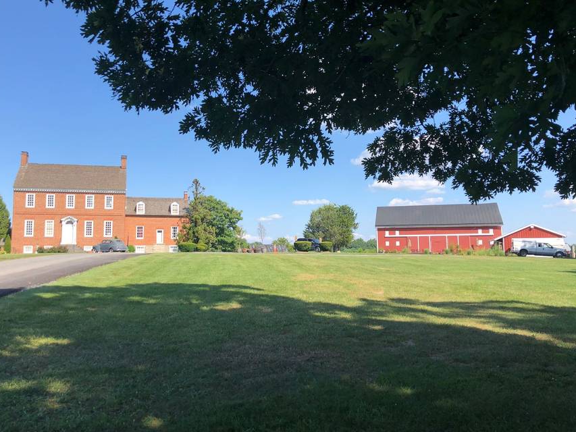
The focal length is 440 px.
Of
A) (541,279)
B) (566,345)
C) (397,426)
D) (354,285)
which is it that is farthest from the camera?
(541,279)

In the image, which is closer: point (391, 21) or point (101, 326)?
point (391, 21)

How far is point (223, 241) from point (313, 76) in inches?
2269

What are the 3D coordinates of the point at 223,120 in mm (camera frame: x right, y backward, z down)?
(-659, -4491, -969)

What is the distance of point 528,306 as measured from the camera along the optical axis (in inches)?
386

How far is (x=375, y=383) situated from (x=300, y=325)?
115 inches

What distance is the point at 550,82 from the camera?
8.88 feet

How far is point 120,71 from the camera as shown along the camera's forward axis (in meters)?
4.53

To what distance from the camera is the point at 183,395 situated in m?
4.17

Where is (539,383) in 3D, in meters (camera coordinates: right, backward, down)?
(2.54, -4.57, 1.70)

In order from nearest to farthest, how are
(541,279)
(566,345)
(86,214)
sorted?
(566,345), (541,279), (86,214)

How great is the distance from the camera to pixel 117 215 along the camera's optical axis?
54298 mm

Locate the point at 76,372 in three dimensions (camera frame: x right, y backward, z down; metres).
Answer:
(-2.30, -4.78, 1.70)

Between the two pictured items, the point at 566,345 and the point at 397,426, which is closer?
the point at 397,426

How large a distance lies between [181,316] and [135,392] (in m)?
3.82

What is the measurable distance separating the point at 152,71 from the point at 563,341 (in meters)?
6.56

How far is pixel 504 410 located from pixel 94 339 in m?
5.21

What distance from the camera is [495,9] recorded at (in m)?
2.58

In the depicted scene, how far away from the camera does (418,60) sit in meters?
2.70

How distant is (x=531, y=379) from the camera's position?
4.70 meters

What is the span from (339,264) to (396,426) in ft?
66.8

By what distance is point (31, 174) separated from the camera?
52.6 meters

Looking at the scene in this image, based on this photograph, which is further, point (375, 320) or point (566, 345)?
point (375, 320)
